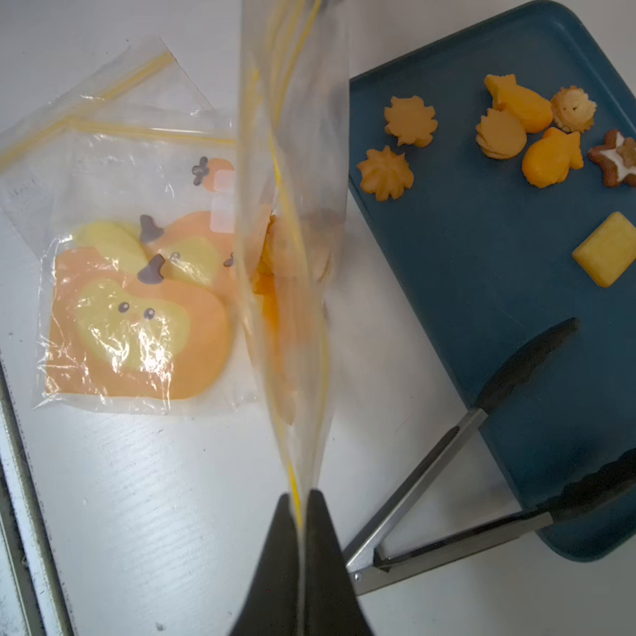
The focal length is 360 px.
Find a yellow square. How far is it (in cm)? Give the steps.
Pixel: (613, 246)
Edge pixels: (587, 273), (634, 226)
Apparent size = sqrt((634 - 587)^2 + (273 - 226)^2) = 66 px
Real size ≈ 5.5 cm
Distance from the camera = focal length * real size / apparent size = 360 * 5.5 / 66 = 30.0 cm
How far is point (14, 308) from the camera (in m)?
0.257
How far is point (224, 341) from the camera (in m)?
0.260
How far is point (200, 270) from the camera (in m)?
0.268
